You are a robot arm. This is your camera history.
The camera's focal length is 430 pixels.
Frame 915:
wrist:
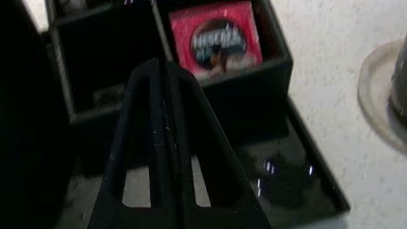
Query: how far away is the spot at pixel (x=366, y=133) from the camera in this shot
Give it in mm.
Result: Approx. 374 mm
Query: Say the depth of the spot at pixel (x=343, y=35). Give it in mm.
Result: Approx. 427 mm
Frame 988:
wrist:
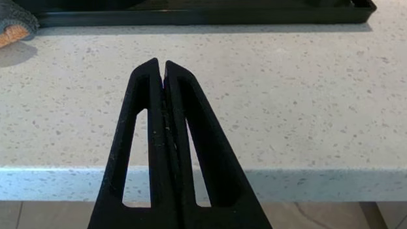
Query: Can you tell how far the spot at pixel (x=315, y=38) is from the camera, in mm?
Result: Approx. 418 mm
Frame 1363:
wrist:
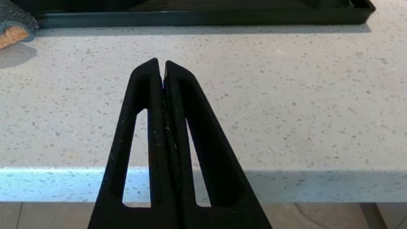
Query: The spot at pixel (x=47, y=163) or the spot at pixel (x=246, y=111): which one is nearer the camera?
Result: The spot at pixel (x=47, y=163)
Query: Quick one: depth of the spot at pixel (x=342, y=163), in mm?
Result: Approx. 319 mm
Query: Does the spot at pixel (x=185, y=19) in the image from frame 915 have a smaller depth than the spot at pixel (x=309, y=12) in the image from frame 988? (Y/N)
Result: Y
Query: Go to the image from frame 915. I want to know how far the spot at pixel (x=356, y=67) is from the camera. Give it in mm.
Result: Approx. 409 mm
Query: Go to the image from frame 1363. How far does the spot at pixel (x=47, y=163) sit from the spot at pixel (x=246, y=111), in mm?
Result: Approx. 158 mm
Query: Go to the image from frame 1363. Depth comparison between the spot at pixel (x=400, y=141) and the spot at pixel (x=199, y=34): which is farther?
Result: The spot at pixel (x=199, y=34)
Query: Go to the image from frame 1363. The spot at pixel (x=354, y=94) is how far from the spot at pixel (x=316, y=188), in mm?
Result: Approx. 92 mm
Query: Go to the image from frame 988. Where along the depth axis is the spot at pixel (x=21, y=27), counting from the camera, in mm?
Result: Approx. 345 mm
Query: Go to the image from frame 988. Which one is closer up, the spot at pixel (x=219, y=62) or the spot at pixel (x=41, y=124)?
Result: The spot at pixel (x=41, y=124)
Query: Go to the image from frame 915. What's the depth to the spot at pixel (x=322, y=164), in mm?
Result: Approx. 340 mm
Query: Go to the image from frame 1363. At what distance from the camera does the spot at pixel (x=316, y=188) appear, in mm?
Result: Approx. 325 mm
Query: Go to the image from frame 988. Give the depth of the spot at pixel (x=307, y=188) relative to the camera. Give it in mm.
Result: Approx. 325 mm
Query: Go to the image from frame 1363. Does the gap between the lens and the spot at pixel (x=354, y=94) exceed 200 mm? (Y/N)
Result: Y
